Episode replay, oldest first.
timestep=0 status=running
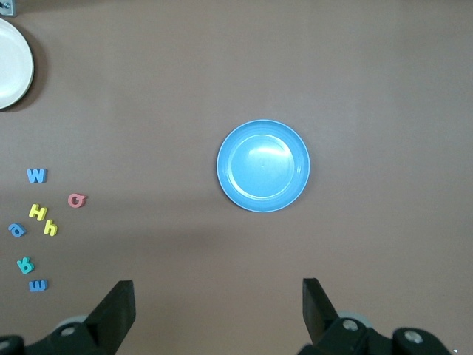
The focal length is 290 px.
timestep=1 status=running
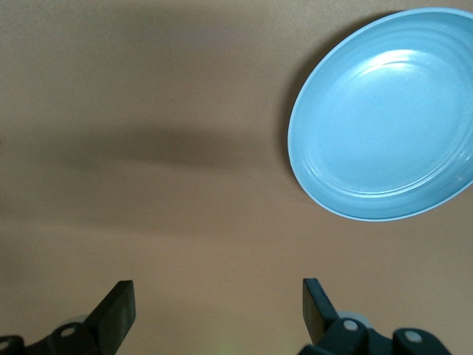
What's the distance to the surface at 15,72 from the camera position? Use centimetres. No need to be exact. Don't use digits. twenty-seven centimetres
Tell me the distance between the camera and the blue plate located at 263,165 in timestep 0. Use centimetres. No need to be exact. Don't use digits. sixty-three centimetres
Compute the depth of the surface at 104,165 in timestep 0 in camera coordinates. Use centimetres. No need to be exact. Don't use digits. sixty-four centimetres
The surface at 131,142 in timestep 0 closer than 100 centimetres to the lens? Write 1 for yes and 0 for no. 1
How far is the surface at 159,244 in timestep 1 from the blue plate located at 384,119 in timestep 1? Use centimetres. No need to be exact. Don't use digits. twenty-nine centimetres
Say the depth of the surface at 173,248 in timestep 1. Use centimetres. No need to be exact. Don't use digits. thirty-seven centimetres
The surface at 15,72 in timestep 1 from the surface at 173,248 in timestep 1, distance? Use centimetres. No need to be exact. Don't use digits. twenty-five centimetres
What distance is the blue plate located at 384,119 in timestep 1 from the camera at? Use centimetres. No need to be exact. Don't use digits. twenty-seven centimetres
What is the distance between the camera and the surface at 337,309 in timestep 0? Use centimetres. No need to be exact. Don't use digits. sixty-five centimetres
